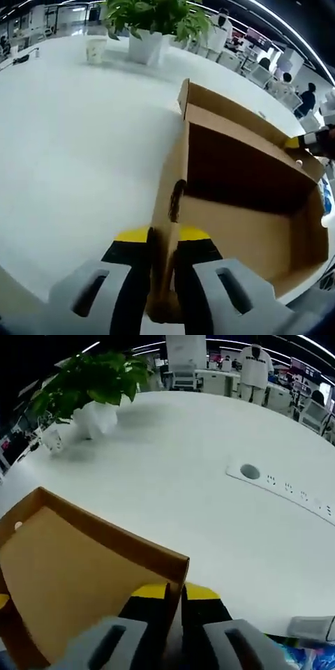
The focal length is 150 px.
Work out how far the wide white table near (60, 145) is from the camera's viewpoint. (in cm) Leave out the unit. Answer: 17
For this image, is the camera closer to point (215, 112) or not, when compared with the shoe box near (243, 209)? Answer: No
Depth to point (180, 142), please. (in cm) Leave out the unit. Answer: 12
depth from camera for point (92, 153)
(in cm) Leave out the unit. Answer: 18
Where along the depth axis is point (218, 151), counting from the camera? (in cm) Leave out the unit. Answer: 14
